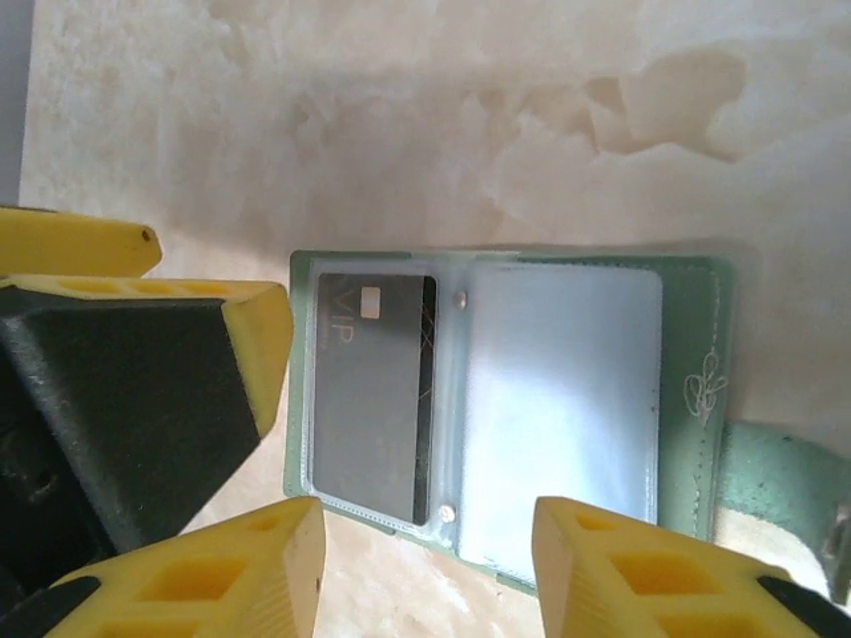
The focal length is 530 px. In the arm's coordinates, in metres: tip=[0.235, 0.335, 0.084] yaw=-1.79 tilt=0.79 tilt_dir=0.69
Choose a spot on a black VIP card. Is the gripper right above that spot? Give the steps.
Black VIP card: pixel (376, 319)
Going straight down, the gripper lands at: (585, 445)
Offset right in the picture ≈ -0.081 m
Offset up in the picture ≈ 0.037 m
Picture right, in the arm's axes = (cos(yaw), sin(yaw)) = (cos(-1.79), sin(-1.79)) = (-0.217, -0.976)
Picture up, in the arm's axes = (-sin(yaw), cos(yaw)) = (0.976, -0.217)
Move = offset right × picture right + offset up × picture up = -0.081 × (-0.217, -0.976) + 0.037 × (0.976, -0.217) = (0.054, 0.071) m
New position = tip + move = (0.235, 0.335) + (0.054, 0.071) = (0.289, 0.406) m
Length of the move = √(0.054² + 0.071²) = 0.089 m
Lined up (within 0.02 m)? 0.089 ≥ 0.02, so no
